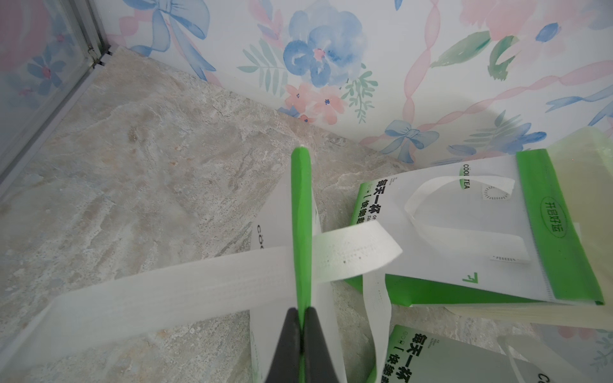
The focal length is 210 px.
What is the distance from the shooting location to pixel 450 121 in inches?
20.25

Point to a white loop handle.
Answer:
[185, 291]

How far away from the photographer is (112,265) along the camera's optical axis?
27.2 centimetres

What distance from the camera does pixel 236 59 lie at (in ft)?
1.383

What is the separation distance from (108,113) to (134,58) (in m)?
0.129

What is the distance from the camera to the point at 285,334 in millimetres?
76

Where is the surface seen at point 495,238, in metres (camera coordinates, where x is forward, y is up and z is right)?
(0.242, -0.045, 0.218)

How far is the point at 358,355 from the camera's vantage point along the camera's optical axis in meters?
0.352

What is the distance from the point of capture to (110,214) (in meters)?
0.290

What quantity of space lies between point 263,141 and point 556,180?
0.440 meters

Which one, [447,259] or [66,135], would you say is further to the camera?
[66,135]

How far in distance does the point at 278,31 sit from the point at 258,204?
0.287 metres

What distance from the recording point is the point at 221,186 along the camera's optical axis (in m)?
0.369

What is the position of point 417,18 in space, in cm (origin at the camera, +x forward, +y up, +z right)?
(35.1, 27.0, 18.9)

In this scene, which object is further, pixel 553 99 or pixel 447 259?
pixel 553 99

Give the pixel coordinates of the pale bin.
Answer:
(583, 185)

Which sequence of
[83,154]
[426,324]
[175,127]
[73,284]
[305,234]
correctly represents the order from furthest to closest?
[426,324], [175,127], [83,154], [73,284], [305,234]

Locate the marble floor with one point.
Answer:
(132, 166)

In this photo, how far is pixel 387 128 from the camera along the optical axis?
0.544 m

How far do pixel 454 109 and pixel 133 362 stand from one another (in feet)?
2.285
